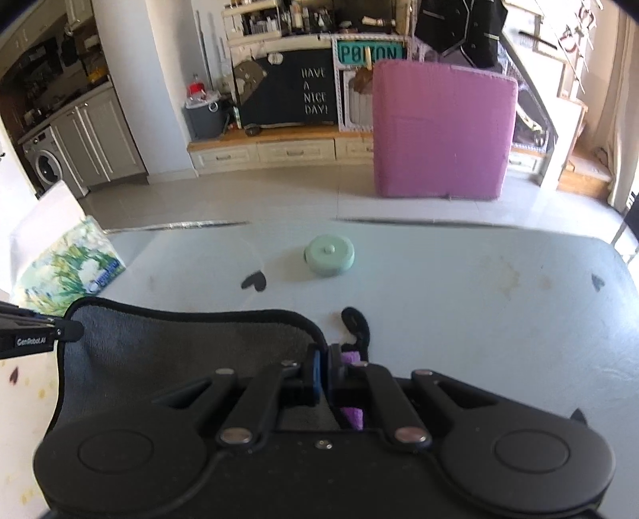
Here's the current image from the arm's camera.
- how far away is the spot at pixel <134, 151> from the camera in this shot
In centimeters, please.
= 174
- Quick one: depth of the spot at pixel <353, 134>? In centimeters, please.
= 160
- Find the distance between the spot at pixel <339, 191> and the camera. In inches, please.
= 64
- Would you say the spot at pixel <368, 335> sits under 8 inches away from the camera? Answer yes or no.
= no
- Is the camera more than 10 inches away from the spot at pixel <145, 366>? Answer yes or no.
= no
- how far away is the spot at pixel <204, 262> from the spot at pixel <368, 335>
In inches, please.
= 8
